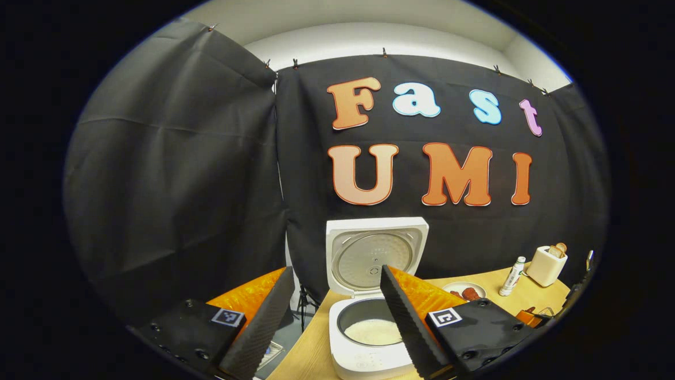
How far off is the rice cooker at (370,330) from whoever took this picture? 15.0 inches
How far off is the spot at pixel (436,293) from whoever took this picture? 3.5 inches
How far off is the spot at pixel (205,296) from whoever took this picture? 15.6 inches
How far off is the spot at pixel (379,80) from whoever took this picture? 31.1 inches
How far off is the spot at pixel (356,65) from whoever took this picture? 32.2 inches
